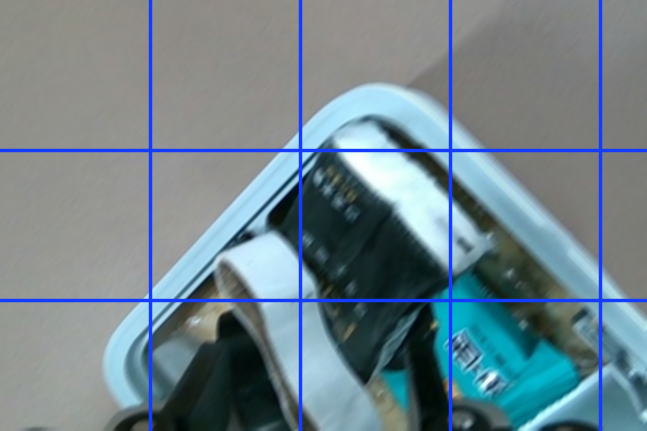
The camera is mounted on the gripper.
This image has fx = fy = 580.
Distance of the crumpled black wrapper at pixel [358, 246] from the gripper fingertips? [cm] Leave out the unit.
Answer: 3.9
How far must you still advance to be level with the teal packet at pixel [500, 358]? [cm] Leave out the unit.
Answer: 2.7
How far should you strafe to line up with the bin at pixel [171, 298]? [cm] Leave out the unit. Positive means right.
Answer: -5.3
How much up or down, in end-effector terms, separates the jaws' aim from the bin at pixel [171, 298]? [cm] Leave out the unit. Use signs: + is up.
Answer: 0.6
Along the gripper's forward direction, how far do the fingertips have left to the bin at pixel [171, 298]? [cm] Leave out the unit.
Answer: 4.0
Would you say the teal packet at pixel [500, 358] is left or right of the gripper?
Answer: right
